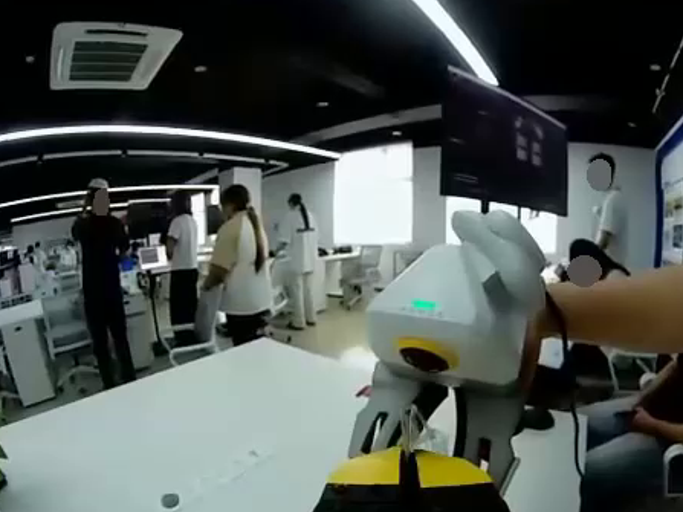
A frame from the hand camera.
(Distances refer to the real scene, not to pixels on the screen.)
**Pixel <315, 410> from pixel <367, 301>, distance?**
13.9 feet.

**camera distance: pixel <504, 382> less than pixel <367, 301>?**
Yep.

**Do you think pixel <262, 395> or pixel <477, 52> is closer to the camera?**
Pixel <262, 395>.

